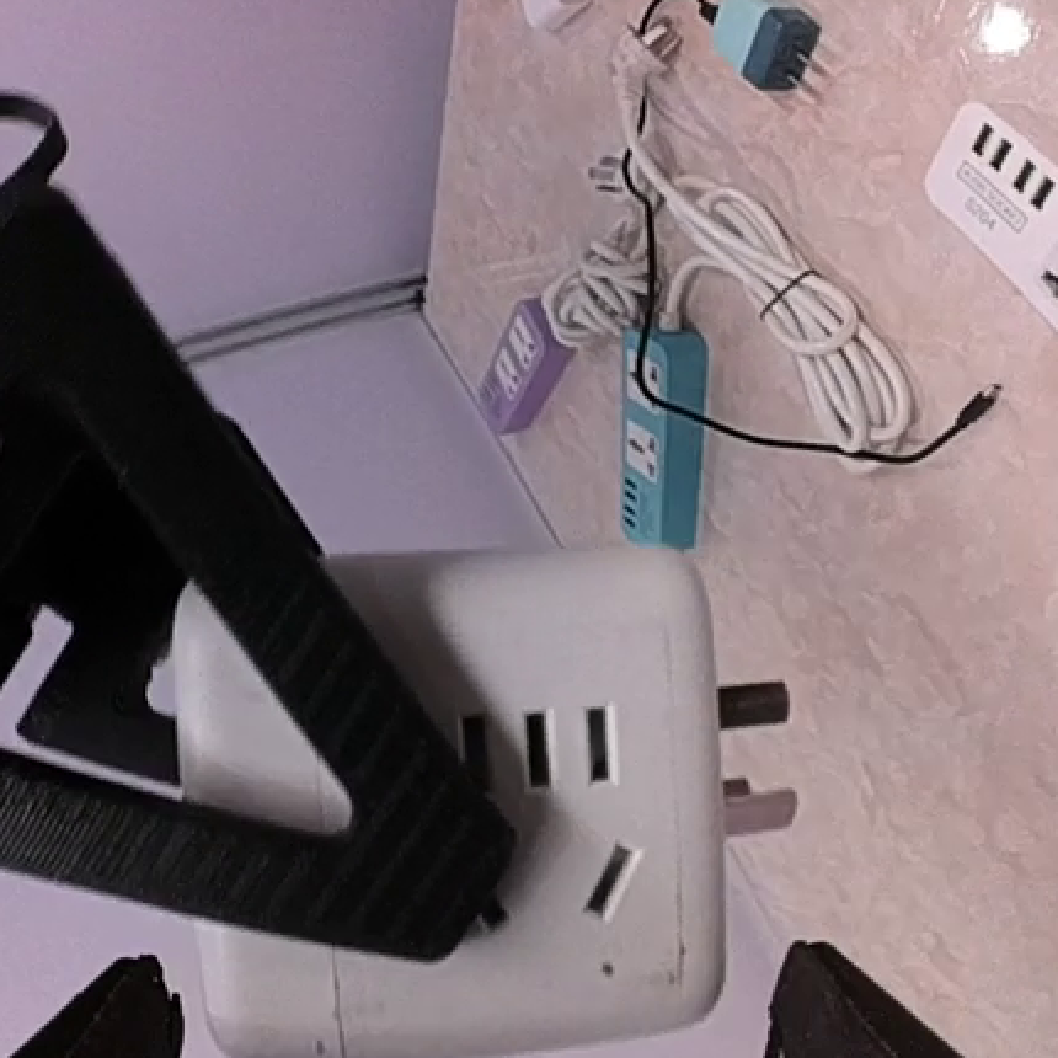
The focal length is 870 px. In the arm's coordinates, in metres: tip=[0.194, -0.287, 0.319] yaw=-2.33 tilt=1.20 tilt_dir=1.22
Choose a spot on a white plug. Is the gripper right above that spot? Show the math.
White plug: at (564, 665)
Spot straight below the gripper: right of the image
Gap right in the image ≈ -0.019 m
Gap up in the image ≈ 0.033 m
Image right, in the arm's axes = (cos(yaw), sin(yaw)) = (cos(-2.33), sin(-2.33)) = (-0.688, -0.725)
Image up, in the arm's axes = (-sin(yaw), cos(yaw)) = (0.725, -0.688)
Move = gap right × image right + gap up × image up = -0.019 × (-0.688, -0.725) + 0.033 × (0.725, -0.688) = (0.037, -0.009) m
New position = tip + move = (0.194, -0.287) + (0.037, -0.009) = (0.231, -0.296) m
Length of the move = √(0.037² + (-0.009)²) = 0.038 m
Lined up (within 0.02 m)? 0.038 ≥ 0.02, so no
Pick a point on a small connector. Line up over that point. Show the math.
Small connector: at (766, 38)
Spot straight below the gripper: right of the image
Gap right in the image ≈ -0.287 m
Gap up in the image ≈ 0.021 m
Image right, in the arm's axes = (cos(yaw), sin(yaw)) = (cos(-2.33), sin(-2.33)) = (-0.688, -0.725)
Image up, in the arm's axes = (-sin(yaw), cos(yaw)) = (0.725, -0.688)
Move = gap right × image right + gap up × image up = -0.287 × (-0.688, -0.725) + 0.021 × (0.725, -0.688) = (0.213, 0.194) m
New position = tip + move = (0.194, -0.287) + (0.213, 0.194) = (0.407, -0.093) m
Length of the move = √(0.213² + 0.194²) = 0.288 m
Lined up to begin with (within 0.02 m)? 0.288 ≥ 0.02, so no
